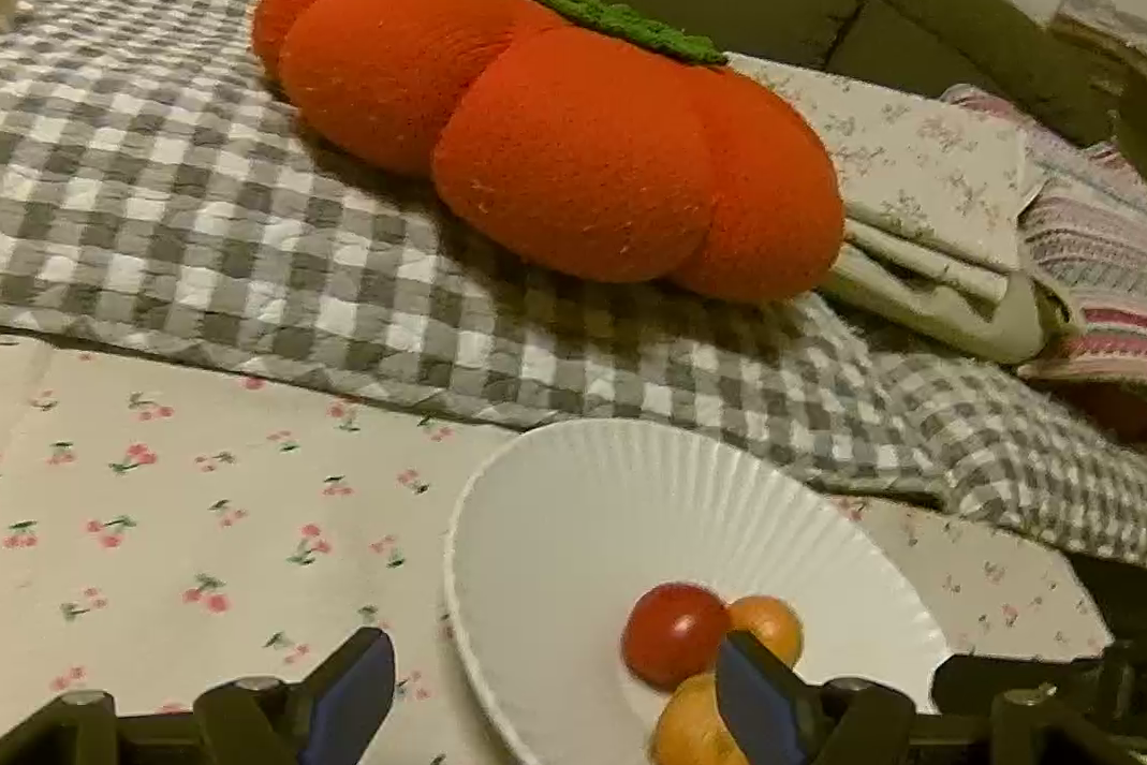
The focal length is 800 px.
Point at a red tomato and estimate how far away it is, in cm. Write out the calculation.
Position in the image: (671, 638)
Edge pixels: (651, 683), (696, 585)
Size in the image = sqrt((696 - 651)^2 + (683 - 585)^2) = 108 px
Real size: about 3.7 cm
Depth = focal length * real size / size in the image = 800 * 3.7 / 108 = 27.4 cm
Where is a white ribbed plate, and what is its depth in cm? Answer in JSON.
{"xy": [587, 513], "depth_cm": 29.8}
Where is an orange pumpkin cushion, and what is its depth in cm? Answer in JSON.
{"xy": [611, 159], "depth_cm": 31.9}
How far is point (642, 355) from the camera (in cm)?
38.4
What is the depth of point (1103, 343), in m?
0.568
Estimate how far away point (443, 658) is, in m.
0.250
